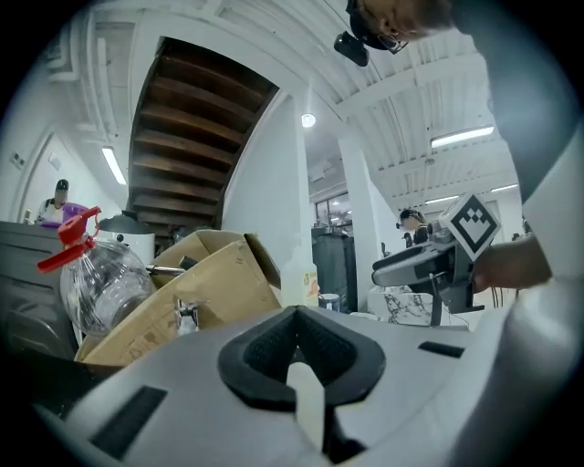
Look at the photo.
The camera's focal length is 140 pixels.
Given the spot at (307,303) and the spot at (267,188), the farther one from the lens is the spot at (267,188).
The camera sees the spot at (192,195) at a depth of 1.54 meters.
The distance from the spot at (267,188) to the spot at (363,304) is 1.51 meters.
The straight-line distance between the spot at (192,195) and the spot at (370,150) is 2.95 meters.
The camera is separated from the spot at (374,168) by 2.44 meters.
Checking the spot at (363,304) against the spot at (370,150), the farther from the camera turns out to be the spot at (370,150).
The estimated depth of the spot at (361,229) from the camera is 1.38 meters.
